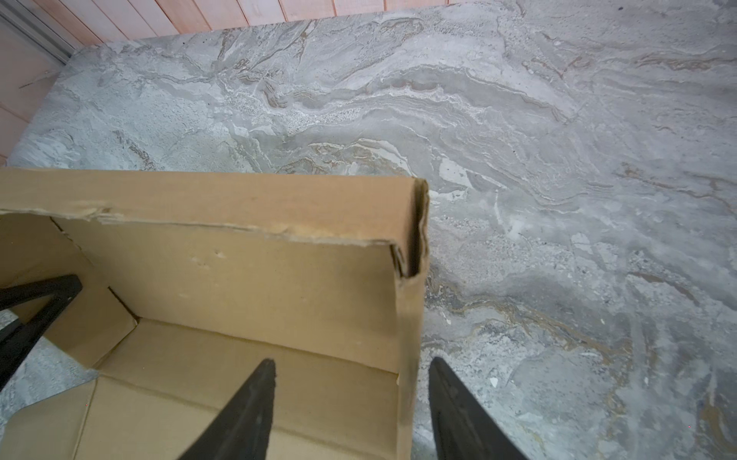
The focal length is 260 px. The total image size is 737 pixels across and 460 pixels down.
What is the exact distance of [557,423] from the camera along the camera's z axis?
17.1 cm

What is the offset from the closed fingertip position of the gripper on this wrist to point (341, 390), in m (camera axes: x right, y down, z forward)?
(-0.006, 0.071, 0.107)

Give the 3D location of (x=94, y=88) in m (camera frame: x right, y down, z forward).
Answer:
(-0.427, -0.213, 0.432)

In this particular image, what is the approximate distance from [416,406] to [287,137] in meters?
0.277

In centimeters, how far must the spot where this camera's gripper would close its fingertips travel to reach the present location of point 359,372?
12.6

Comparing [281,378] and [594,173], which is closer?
[281,378]

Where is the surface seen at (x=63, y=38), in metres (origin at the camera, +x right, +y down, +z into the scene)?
(-0.547, -0.334, 0.493)

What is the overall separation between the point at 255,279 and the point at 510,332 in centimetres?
19.1

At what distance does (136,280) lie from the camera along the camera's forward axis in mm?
222

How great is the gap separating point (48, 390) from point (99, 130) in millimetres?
327

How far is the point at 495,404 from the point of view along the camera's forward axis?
7.13 inches

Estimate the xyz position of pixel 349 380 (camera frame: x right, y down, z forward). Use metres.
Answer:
(-0.001, 0.115, 0.204)

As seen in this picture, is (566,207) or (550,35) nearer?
(566,207)

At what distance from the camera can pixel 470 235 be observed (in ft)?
0.726

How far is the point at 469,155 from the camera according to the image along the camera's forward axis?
0.245 meters

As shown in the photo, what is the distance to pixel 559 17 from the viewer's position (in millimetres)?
272

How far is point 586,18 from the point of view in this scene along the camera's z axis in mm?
264

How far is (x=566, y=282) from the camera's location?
0.640 ft

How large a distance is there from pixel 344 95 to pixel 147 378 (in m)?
0.332

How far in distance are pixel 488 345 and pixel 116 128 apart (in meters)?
0.532

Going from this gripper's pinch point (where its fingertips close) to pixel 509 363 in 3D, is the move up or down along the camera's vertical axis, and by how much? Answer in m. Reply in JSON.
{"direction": "down", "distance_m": 0.044}

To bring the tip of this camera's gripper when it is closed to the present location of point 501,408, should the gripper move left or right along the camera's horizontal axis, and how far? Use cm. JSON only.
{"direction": "right", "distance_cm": 10.7}

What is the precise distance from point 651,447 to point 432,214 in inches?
7.51

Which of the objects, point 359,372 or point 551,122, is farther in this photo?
point 551,122

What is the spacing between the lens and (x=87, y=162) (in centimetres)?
37.2

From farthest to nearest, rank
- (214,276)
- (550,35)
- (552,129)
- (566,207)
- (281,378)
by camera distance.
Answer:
(550,35) > (552,129) > (566,207) > (214,276) > (281,378)

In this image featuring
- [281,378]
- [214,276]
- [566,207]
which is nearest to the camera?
[281,378]
